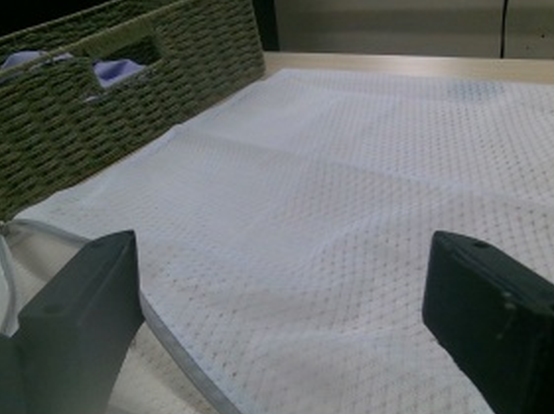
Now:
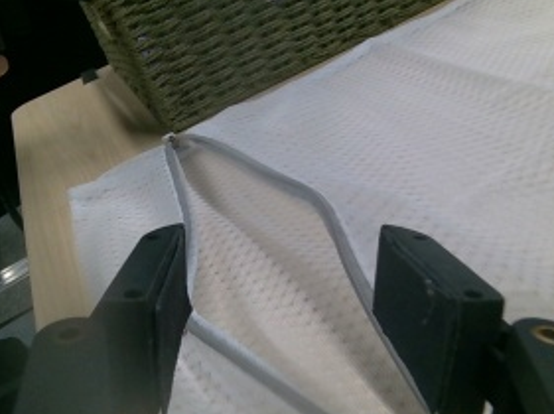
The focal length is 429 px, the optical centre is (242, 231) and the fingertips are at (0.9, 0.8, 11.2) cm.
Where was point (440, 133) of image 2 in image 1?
[224, 192]
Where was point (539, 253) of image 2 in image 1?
[284, 265]
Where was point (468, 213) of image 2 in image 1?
[242, 248]
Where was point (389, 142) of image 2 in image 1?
[188, 204]
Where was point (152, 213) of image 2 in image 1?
out of view
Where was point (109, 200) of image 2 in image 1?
out of view
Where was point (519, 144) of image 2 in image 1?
[275, 193]
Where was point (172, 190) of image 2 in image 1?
[2, 271]
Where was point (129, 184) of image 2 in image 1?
out of view
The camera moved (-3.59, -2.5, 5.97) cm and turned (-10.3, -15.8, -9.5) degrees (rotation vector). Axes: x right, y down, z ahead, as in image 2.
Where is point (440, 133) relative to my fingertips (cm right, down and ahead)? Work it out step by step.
In image 1: (224, 192)
Lens distortion: small
Without the rotation = (224, 192) rotated by (10.3, 15.8, 9.5) degrees = (359, 117)
Disparity in x = 359 − 440 = -81 px
Pixels from centre = 359 − 242 = 117 px
Depth = (focal length × move right − pixels from centre × move ahead) ÷ disparity = (429 × (-3.59) − 117 × 5.97) ÷ (-81) = (-1540.11 − 698.49) ÷ (-81) = -2238.6 ÷ (-81) = 27.6 cm
Right of the camera = (x − centre x) × depth ÷ focal length = (440 − 242) × 27.6 ÷ 429 = 12.7 cm
Down from the camera = (y − centre y) × depth ÷ focal length = (133 − 231) × 27.6 ÷ 429 = -6.3 cm
From the fingertips = (right, down, depth) − fingertips = (12.7, -6.3, 27.6) − (0.9, 0.8, 11.2) = (11.8, -7.1, 16.4) cm
Between the fingers? no
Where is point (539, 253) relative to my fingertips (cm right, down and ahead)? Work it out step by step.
In image 1: (284, 265)
Lens distortion: small
Without the rotation = (284, 265) rotated by (10.3, 15.8, 9.5) degrees = (410, 204)
Disparity in x = 410 − 539 = -129 px
Pixels from centre = 410 − 242 = 168 px
Depth = (focal length × move right − pixels from centre × move ahead) ÷ disparity = (429 × (-3.59) − 168 × 5.97) ÷ (-129) = (-1540.11 − 1002.96) ÷ (-129) = -2543.07 ÷ (-129) = 19.7 cm
Right of the camera ≈ 13.8 cm
Down from the camera ≈ 1.0 cm
From the fingertips = (right, down, depth) − fingertips = (13.8, 1.0, 19.7) − (0.9, 0.8, 11.2) = (12.9, 0.2, 8.5) cm
Between the fingers? no
